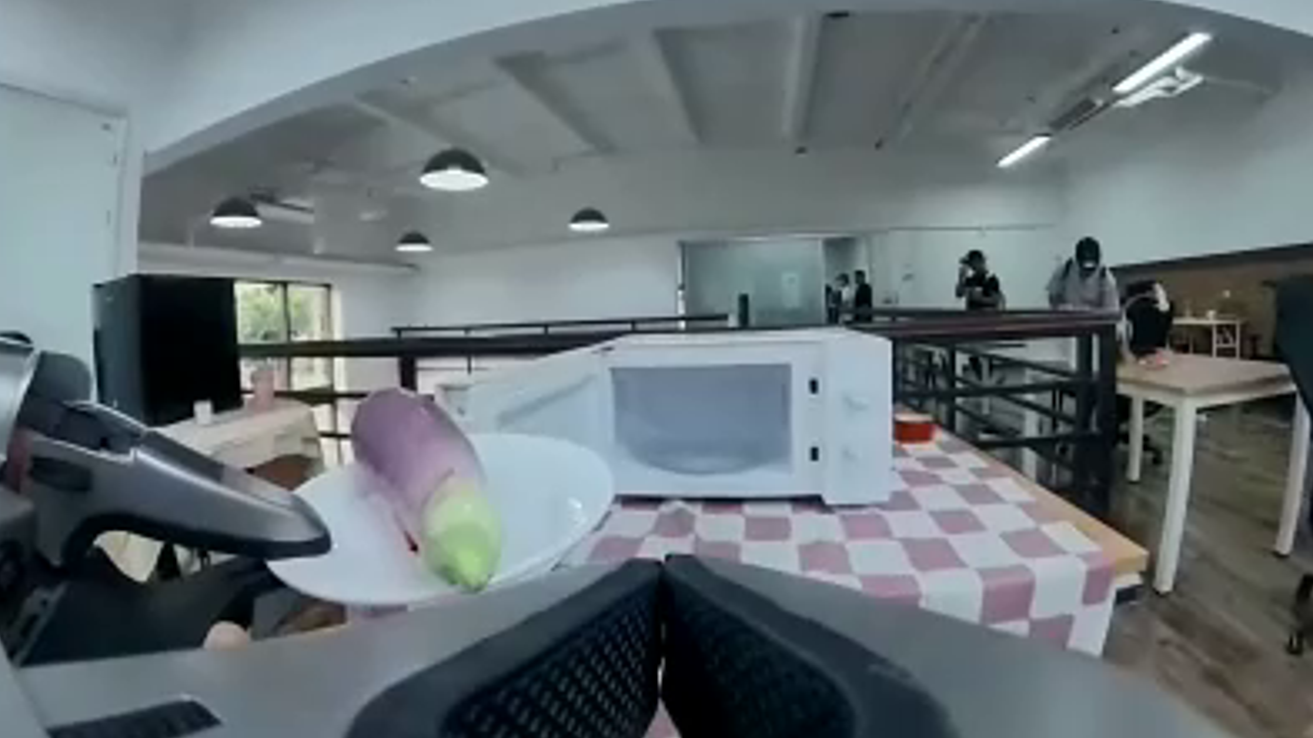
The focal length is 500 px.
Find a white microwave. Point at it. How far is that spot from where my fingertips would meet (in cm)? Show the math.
Where the fingertips would meet: pixel (637, 543), depth ≈ 10.7 cm
White microwave: pixel (730, 415), depth ≈ 79.8 cm
Ahead = object depth - fingertip depth = 79.8 - 10.7 = 69.1 cm
Right of the fingertips ≈ 10.7 cm
Down from the fingertips ≈ 12.4 cm
Straight-line distance = √(ahead² + right² + down²) = √(69.1² + 10.7² + 12.4²) = 71.0 cm
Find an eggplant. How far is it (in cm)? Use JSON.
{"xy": [419, 455], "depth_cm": 17.7}
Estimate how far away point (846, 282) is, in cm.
573.0
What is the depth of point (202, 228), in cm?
411.9
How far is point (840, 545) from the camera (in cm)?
58.4
